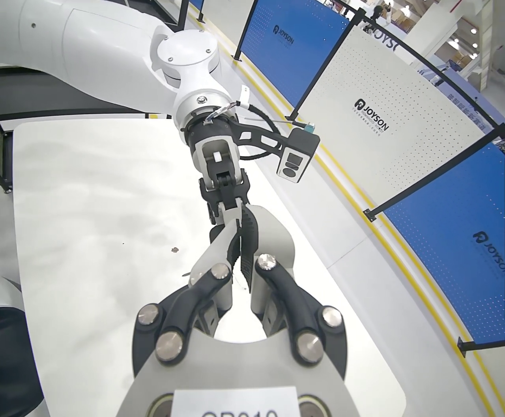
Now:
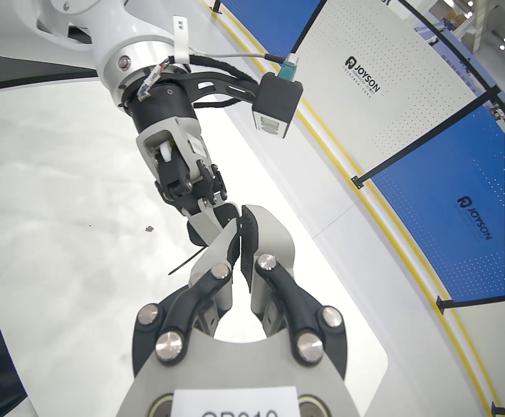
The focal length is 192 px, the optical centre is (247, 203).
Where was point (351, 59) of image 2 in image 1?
[360, 101]
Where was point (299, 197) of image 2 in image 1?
[311, 228]
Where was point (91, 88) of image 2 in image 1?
[133, 123]
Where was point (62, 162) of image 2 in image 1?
[104, 185]
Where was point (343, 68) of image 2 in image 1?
[352, 109]
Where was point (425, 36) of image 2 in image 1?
[430, 78]
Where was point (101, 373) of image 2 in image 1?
[121, 387]
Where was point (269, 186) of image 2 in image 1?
[284, 215]
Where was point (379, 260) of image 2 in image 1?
[395, 298]
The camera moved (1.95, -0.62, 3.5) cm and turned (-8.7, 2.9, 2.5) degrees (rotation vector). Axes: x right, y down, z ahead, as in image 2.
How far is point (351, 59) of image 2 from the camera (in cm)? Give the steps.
Match in image 1: (360, 101)
Lens distortion: too large to triangulate
Depth ≈ 114.1 cm
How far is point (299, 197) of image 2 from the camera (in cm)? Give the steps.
Match in image 1: (311, 228)
Lens distortion: small
Corrected for the turn = (311, 228) rotated by (8.7, -2.9, -2.5) degrees = (300, 196)
Disparity in x = 300 − 299 = 1 px, too small to triangulate
Depth ≈ 138.0 cm
